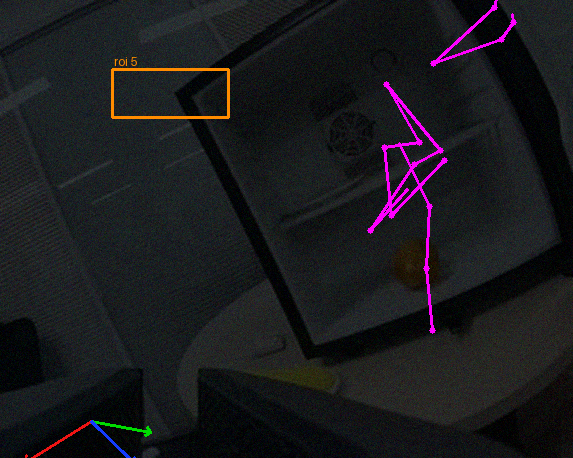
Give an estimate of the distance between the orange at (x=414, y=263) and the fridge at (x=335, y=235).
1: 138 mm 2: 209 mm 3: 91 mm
2
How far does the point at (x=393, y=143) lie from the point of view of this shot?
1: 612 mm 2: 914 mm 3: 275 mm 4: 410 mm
1
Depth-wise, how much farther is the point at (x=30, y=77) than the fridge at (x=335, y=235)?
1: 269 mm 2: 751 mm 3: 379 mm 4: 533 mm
4
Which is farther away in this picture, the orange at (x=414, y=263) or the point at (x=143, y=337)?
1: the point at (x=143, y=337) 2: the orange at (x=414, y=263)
1
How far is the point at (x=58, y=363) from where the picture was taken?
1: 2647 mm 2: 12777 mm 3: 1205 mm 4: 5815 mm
3
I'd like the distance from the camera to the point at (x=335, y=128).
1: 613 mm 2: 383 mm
1
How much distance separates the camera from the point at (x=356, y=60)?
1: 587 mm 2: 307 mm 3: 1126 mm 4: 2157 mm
1
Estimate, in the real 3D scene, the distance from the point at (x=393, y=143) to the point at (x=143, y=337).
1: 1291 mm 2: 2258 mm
1
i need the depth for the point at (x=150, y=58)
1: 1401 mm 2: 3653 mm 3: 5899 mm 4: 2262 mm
1
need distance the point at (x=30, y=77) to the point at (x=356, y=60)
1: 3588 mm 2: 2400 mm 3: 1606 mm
3
